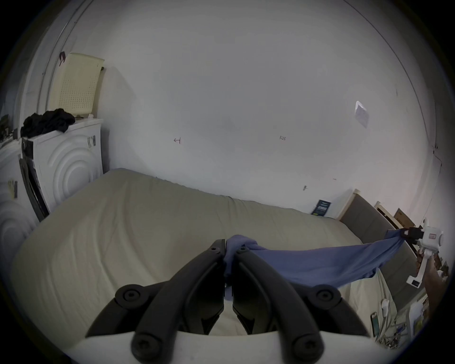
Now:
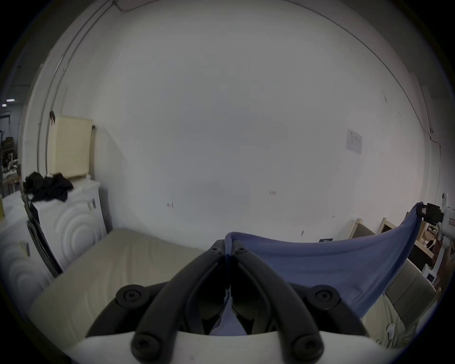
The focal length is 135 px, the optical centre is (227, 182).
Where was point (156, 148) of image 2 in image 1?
[170, 83]
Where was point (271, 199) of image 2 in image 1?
[279, 144]
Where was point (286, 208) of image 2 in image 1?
[292, 157]
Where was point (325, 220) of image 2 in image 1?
[326, 180]
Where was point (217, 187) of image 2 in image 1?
[229, 124]
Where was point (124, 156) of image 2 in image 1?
[133, 92]
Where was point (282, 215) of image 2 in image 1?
[288, 163]
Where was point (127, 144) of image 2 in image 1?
[139, 80]
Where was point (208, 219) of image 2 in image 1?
[215, 157]
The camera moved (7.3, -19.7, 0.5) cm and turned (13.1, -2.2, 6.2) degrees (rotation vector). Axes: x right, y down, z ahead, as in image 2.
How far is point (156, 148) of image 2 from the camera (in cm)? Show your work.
In image 1: (170, 83)
Lens distortion: too large to triangulate
Estimated depth ≈ 76.9 cm
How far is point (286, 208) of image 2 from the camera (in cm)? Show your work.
In image 1: (292, 157)
Lens distortion: too large to triangulate
Estimated depth ≈ 83.7 cm
